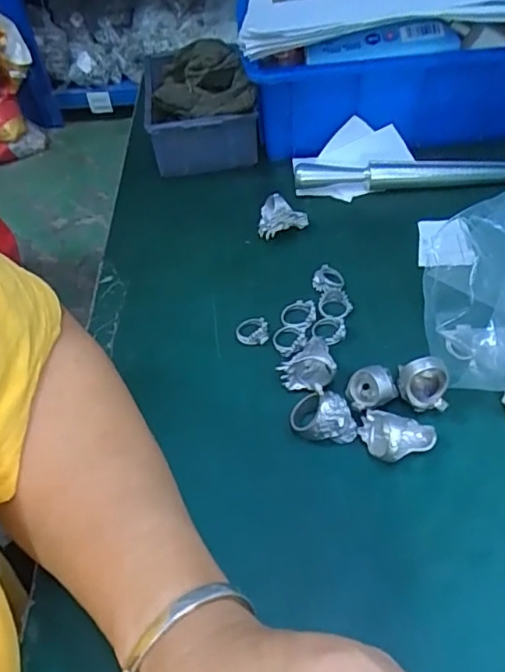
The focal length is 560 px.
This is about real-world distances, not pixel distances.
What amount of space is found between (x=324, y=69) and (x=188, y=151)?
0.131 m

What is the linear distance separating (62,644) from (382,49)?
1.466ft

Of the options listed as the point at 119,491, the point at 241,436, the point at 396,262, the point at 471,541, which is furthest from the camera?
the point at 396,262

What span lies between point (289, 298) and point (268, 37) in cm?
19.7

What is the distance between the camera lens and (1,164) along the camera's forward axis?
223.7 cm

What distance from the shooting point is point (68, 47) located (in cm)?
248.9

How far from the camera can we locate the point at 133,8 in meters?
2.390

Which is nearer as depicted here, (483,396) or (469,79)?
(483,396)

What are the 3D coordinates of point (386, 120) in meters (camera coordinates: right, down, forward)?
(0.114, -0.183, 0.469)

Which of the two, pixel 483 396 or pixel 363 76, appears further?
pixel 363 76

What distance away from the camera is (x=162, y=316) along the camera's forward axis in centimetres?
39.1

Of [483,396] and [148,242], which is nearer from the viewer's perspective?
[483,396]

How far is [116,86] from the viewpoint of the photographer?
2380 mm

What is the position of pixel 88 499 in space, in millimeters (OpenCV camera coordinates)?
(-68, 68, 231)

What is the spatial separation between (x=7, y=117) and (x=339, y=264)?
2.281 metres

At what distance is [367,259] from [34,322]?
9.85 inches

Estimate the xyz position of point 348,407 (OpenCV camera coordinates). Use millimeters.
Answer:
(53, 39, 305)

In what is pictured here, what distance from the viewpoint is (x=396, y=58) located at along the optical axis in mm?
435

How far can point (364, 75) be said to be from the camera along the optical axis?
437mm

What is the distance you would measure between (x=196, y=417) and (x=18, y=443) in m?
0.114

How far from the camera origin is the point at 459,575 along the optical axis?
0.265 m

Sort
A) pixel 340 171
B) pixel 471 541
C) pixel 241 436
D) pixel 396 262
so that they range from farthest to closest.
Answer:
pixel 340 171 → pixel 396 262 → pixel 241 436 → pixel 471 541

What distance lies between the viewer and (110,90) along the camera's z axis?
7.805 ft
